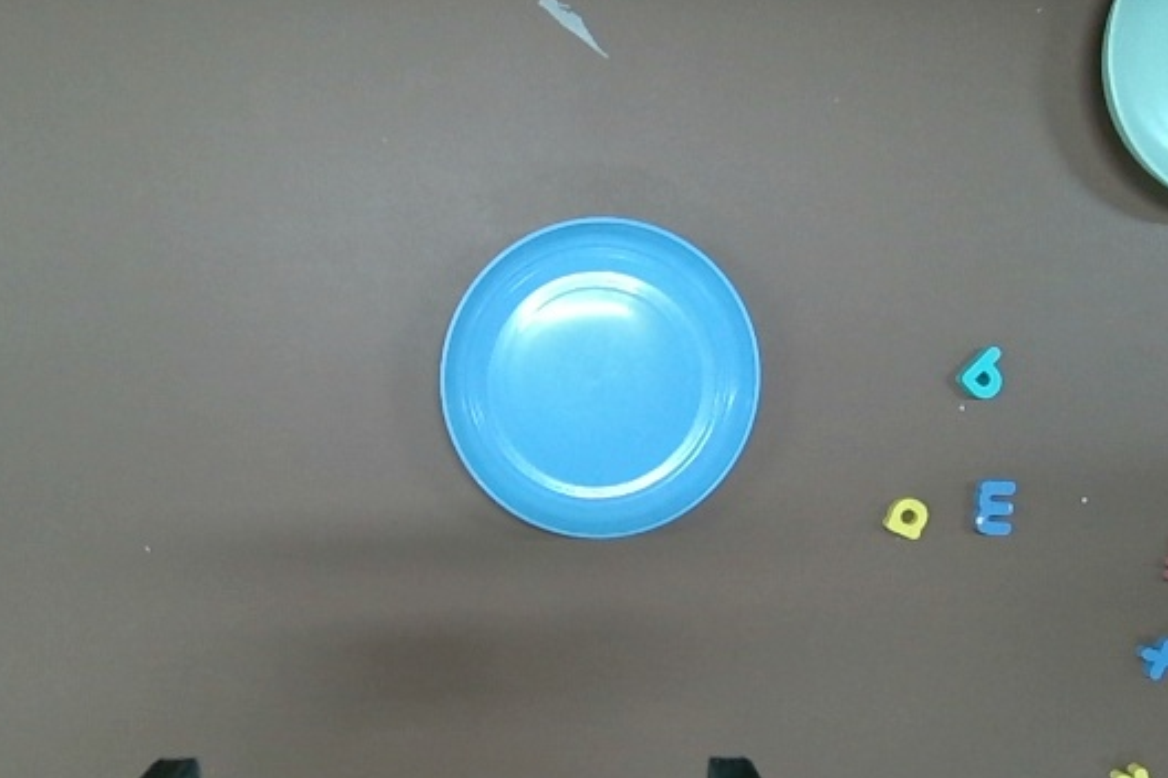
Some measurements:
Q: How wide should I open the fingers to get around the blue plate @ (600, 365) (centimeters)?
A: 19.8 cm
